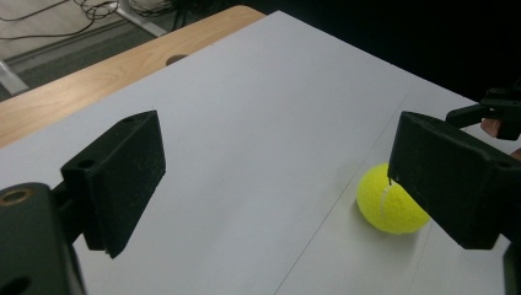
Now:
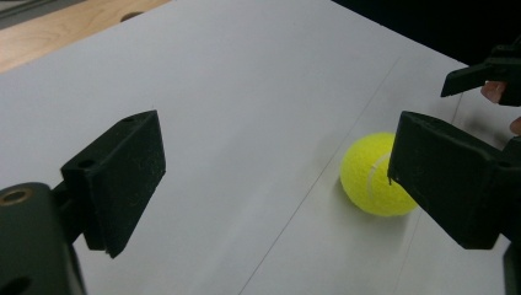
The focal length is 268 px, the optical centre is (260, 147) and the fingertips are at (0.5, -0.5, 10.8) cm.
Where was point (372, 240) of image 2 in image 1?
[386, 254]
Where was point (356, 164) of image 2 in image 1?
[370, 188]
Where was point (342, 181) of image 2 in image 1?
[358, 203]
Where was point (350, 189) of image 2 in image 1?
[366, 210]
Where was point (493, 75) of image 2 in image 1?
[488, 114]
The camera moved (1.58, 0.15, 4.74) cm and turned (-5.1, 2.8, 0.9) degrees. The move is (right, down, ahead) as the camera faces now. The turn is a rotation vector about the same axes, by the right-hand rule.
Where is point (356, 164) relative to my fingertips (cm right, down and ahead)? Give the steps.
Match in image 1: (370, 188)
Lens distortion: small
With the camera's turn undone = (370, 188) rotated by (5.1, -2.8, -0.9) degrees = (354, 162)
Disparity in x = 354 − 356 = -2 px, too small to triangulate
Estimated depth ≈ 20.1 cm
Right of the camera = (x − centre x) × depth ÷ focal length = (356 − 260) × 20.1 ÷ 268 = 7.2 cm
Down from the camera = (y − centre y) × depth ÷ focal length = (164 − 147) × 20.1 ÷ 268 = 1.3 cm
Offset = (right, down, depth) − fingertips = (7.2, 1.3, 20.1) − (0.5, -0.5, 10.8) = (6.7, 1.8, 9.3) cm
Would the fingertips close on that exact spot? no
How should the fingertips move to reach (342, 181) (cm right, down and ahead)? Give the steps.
Match in image 1: (358, 203)
Lens distortion: small
With the camera's turn undone = (358, 203) rotated by (5.1, -2.8, -0.9) degrees = (343, 176)
Disparity in y = 176 − 181 = -5 px, too small to triangulate
Estimated depth ≈ 22.0 cm
Right of the camera = (x − centre x) × depth ÷ focal length = (342 − 260) × 22.0 ÷ 268 = 6.7 cm
Down from the camera = (y − centre y) × depth ÷ focal length = (181 − 147) × 22.0 ÷ 268 = 2.8 cm
Offset = (right, down, depth) − fingertips = (6.7, 2.8, 22.0) − (0.5, -0.5, 10.8) = (6.2, 3.3, 11.2) cm
Would the fingertips close on that exact spot? no
